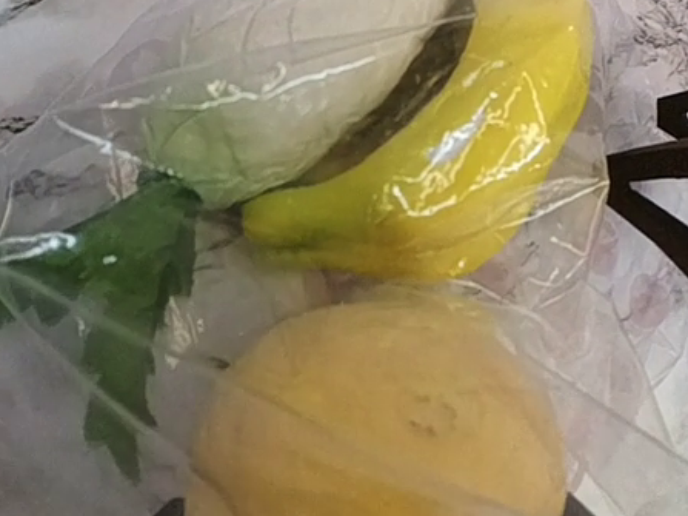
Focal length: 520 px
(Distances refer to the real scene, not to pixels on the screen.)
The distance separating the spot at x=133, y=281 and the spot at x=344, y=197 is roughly 5.5 centimetres.
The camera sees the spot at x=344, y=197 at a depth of 10.6 centimetres.
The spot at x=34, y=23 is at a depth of 12.5 centimetres.
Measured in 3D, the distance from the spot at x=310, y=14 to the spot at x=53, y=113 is 7.5 centimetres.
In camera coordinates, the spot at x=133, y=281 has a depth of 11.9 centimetres.
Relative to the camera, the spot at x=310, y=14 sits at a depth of 10.9 centimetres.
